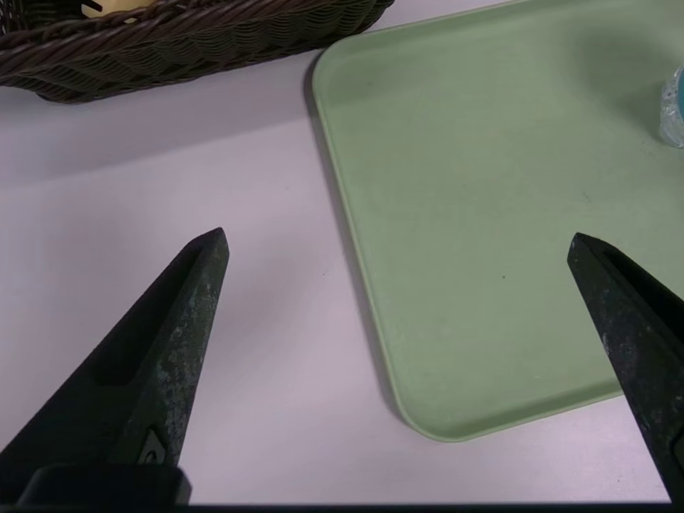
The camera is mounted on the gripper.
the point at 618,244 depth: 29 cm
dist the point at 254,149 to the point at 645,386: 27 cm
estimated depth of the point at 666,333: 8 cm
